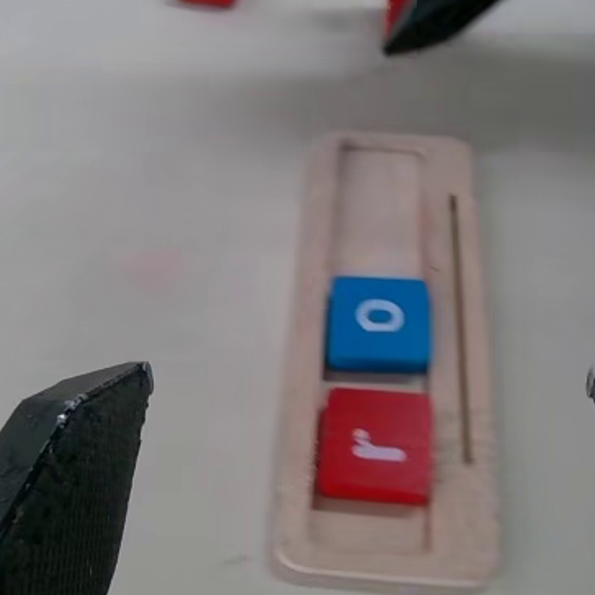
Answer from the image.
Which is longer, physically speaking: the blue block @ (380, 326) or the wooden tray @ (389, 208)? wooden tray
quick one: in the image, would the blue block @ (380, 326) go down or up to get to the wooden tray @ (389, 208)? up
